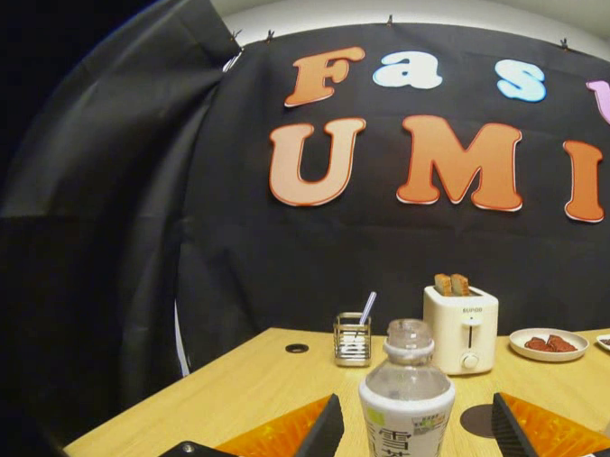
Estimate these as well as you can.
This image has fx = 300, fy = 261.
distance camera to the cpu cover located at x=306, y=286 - not in view
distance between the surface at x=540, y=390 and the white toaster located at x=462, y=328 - 18 centimetres
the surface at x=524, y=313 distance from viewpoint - 56 centimetres
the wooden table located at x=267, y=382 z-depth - 40 centimetres
